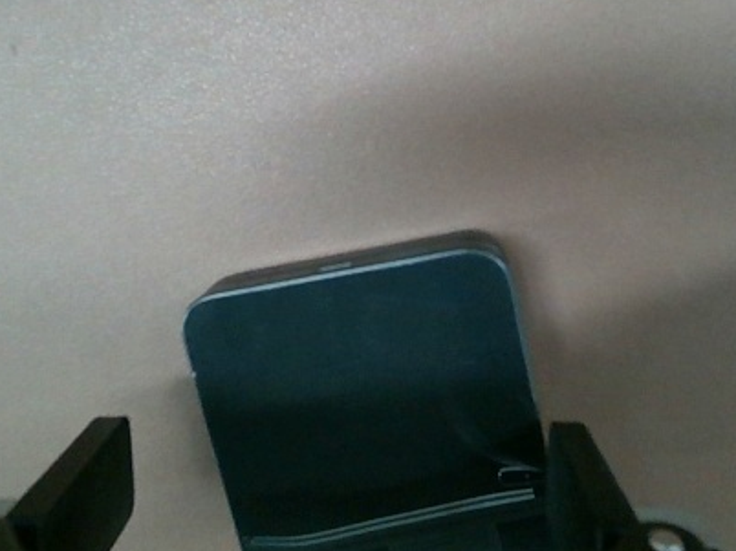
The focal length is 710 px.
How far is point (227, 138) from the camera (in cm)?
16.3
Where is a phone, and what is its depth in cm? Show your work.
Location: (365, 390)
Opposite edges: (220, 469), (537, 410)
Size in pixels = sqrt((537 - 220)^2 + (469 - 410)^2) = 322 px
Physical size ≈ 7.1 cm
Depth = focal length * physical size / size in pixels = 710 * 7.1 / 322 = 15.7 cm
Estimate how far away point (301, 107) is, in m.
0.160
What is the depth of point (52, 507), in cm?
11.6
